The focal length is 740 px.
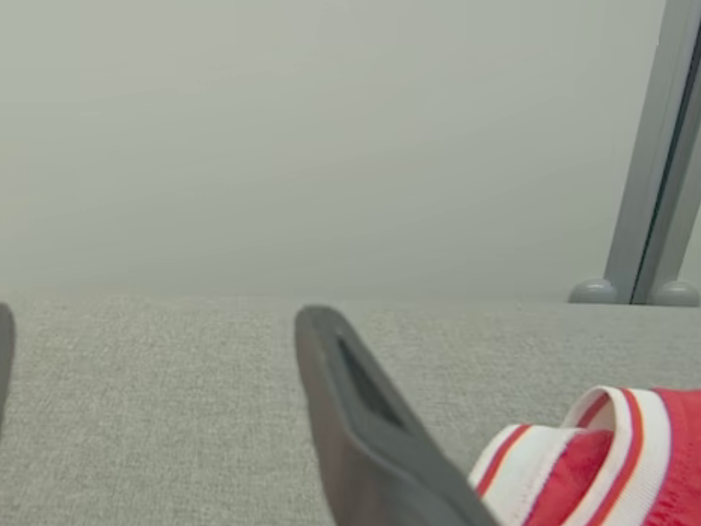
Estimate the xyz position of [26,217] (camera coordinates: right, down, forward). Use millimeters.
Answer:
(-325, -46, 704)

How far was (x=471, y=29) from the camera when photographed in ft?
2.125

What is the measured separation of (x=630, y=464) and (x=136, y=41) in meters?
0.537

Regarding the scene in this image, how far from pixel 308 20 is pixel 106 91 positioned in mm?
191

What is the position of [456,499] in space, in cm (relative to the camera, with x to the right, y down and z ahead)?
(1.0, 2.4, 7.8)

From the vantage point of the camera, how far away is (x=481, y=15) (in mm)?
643

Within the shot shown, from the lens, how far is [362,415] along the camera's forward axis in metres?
0.087

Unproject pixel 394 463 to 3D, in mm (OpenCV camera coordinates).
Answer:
(4, 21, 81)

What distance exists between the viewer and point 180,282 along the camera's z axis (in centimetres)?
74.2

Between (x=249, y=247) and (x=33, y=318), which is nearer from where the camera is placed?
(x=33, y=318)

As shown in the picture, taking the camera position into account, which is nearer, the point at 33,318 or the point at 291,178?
the point at 33,318

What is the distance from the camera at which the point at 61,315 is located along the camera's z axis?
403 mm

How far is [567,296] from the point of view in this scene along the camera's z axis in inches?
29.92

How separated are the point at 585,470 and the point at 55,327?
0.270 m

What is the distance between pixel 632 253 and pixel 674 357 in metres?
0.377

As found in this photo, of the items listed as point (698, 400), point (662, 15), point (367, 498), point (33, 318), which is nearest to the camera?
point (367, 498)

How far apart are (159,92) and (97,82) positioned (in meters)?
0.058

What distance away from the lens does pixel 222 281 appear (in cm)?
74.4

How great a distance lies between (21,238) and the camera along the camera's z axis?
713 millimetres

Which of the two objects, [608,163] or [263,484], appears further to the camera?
[608,163]

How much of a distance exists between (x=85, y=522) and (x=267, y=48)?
0.484 metres

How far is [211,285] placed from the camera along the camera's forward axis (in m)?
0.744

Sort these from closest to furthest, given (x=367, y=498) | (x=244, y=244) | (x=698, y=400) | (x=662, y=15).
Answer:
(x=367, y=498)
(x=698, y=400)
(x=662, y=15)
(x=244, y=244)
